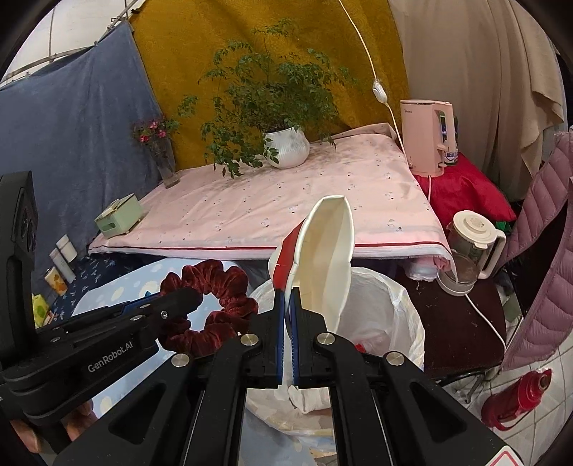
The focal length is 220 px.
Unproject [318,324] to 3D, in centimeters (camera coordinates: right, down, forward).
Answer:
(1.4, 3.7, 9.3)

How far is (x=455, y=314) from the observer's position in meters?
0.46

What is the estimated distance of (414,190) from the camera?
0.43m

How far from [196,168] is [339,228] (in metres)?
1.27

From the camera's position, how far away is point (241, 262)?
18.37 inches

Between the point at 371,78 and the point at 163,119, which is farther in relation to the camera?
the point at 163,119

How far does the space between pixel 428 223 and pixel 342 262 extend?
10.33 inches

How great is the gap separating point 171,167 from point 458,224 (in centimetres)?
132.7

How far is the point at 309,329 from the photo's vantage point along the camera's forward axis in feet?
0.29

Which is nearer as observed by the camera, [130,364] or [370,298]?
[130,364]

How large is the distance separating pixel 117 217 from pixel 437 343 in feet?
3.56

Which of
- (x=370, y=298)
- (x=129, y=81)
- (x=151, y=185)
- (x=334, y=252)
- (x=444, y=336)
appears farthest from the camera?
(x=151, y=185)

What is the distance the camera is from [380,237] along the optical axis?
341 mm

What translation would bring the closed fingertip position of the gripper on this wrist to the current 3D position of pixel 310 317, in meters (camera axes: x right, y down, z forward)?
(0.009, -0.002, -0.032)

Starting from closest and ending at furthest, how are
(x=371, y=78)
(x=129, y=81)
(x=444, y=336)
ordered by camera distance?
1. (x=444, y=336)
2. (x=371, y=78)
3. (x=129, y=81)

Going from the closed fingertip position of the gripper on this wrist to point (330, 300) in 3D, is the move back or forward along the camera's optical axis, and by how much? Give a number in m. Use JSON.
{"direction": "forward", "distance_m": 0.033}

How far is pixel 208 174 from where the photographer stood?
1.00 metres

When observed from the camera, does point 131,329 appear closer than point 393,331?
Yes

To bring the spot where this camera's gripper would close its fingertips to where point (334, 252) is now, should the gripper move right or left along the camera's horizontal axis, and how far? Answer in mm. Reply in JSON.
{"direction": "right", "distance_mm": 35}

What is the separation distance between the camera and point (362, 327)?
37.1 centimetres

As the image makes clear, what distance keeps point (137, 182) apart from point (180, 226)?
2.710 feet

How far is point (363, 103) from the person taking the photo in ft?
2.33

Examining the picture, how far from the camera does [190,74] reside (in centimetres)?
75.5

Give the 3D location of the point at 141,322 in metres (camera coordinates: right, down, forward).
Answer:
(-0.067, 0.037, 0.081)

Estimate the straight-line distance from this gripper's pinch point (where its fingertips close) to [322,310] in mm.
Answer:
43

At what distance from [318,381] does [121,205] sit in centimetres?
89.1

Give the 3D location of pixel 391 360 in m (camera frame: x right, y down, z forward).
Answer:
(0.036, 0.042, 0.064)
